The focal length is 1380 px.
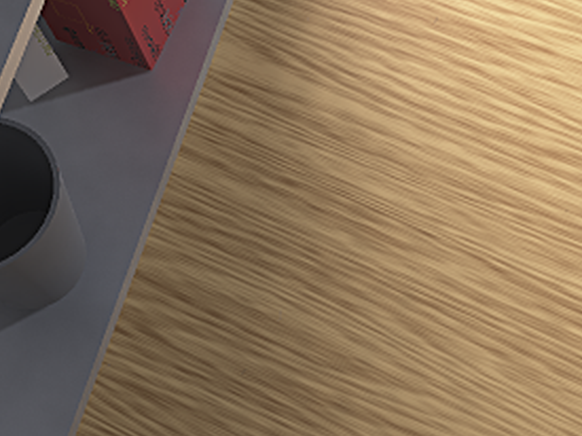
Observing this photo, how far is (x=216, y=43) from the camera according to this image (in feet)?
2.701

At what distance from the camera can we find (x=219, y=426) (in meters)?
0.733

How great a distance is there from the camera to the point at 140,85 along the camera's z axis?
0.810m

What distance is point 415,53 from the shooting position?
2.633ft

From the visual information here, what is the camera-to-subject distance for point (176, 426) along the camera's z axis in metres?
0.736

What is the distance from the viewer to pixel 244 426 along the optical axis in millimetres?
731
